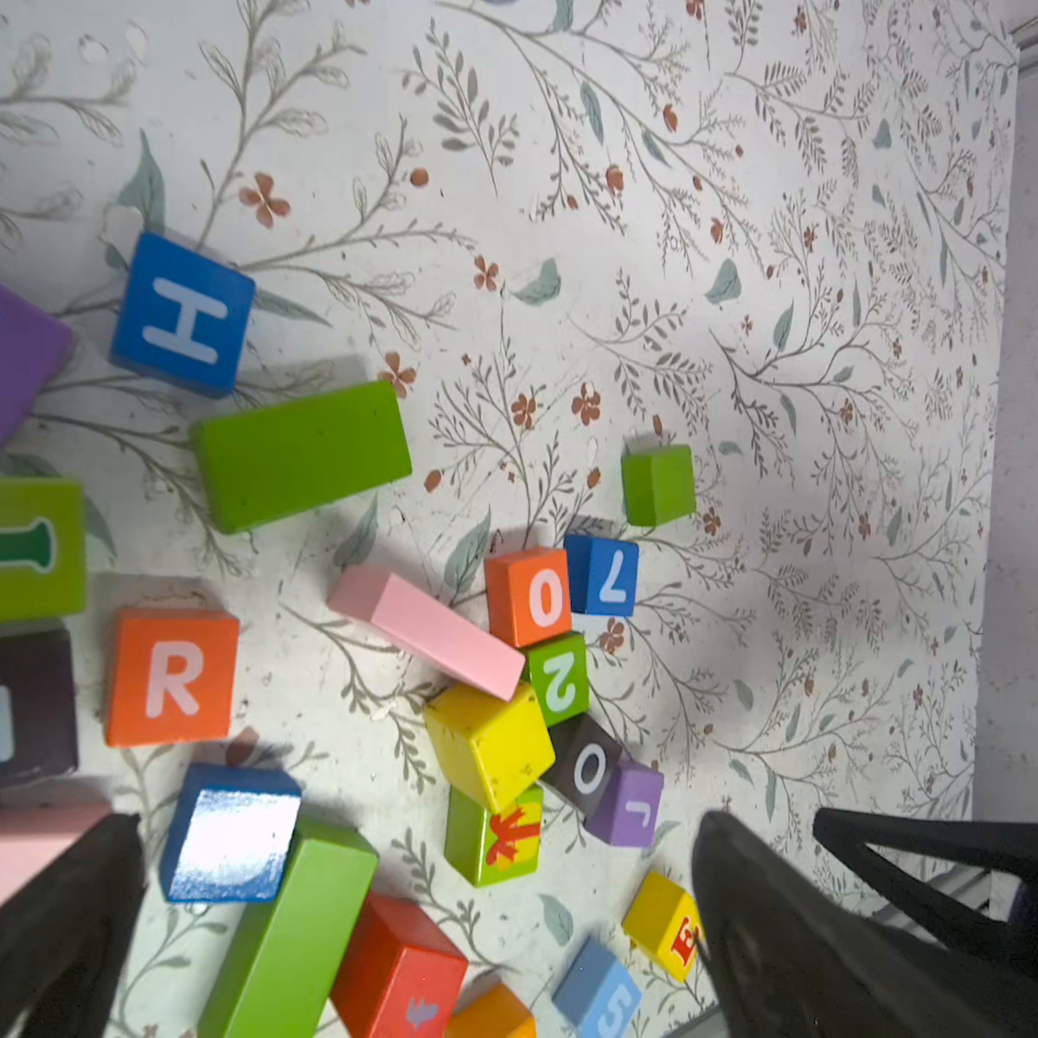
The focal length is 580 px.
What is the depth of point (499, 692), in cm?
18.4
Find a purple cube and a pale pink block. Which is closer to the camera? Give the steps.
Purple cube: pixel (624, 819), depth: about 23.8 cm
Pale pink block: pixel (376, 596), depth: about 16.4 cm
Comparison: 16.4 < 23.8
Closer to the camera: pale pink block
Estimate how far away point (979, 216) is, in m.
0.493
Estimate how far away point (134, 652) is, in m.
0.140
